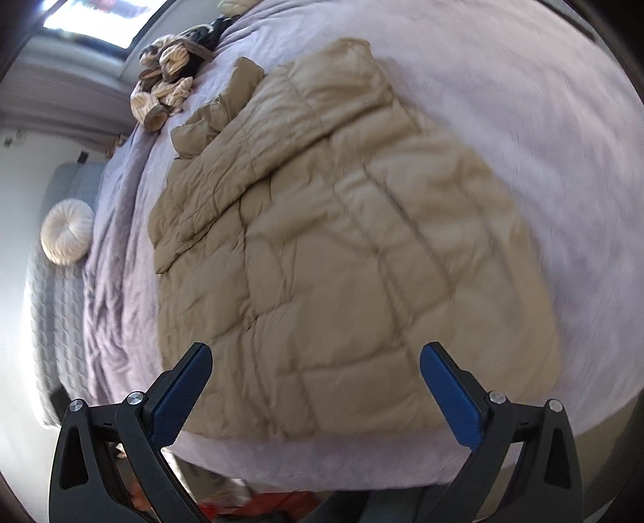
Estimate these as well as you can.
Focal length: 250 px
nearer item, the spot at (284, 145) vs the spot at (485, 145)	The spot at (485, 145)
range to the spot at (298, 185)	260 millimeters
the spot at (364, 433) depth from viewpoint	202 millimeters
the spot at (339, 423) depth value	203 millimeters
the spot at (389, 141) z-depth	210 millimeters
the spot at (339, 423) to the spot at (284, 145) dist	299 millimeters
distance between the spot at (485, 145) and the spot at (364, 433)	302 millimeters
the spot at (380, 136) range from camera	212 millimeters
